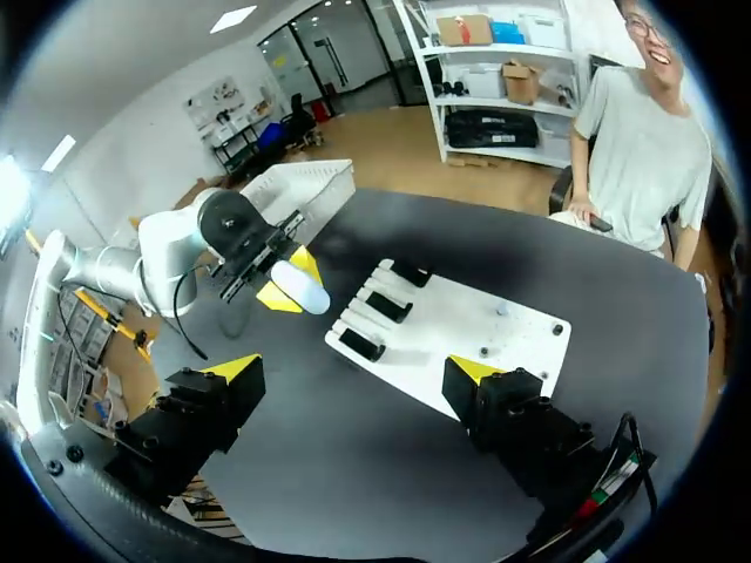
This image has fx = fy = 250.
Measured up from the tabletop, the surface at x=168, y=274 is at 18.2 cm.
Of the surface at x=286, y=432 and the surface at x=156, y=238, the surface at x=286, y=432 is lower.
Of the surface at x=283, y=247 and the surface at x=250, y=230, the surface at x=250, y=230 is higher.
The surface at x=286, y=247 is 14.2 cm above the tabletop.
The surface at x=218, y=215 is 21.3 cm above the tabletop.
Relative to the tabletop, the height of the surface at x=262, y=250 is 15.5 cm.
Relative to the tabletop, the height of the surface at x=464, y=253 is 0.0 cm.
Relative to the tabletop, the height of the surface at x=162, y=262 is 20.1 cm.
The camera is 29.3 cm above the tabletop.
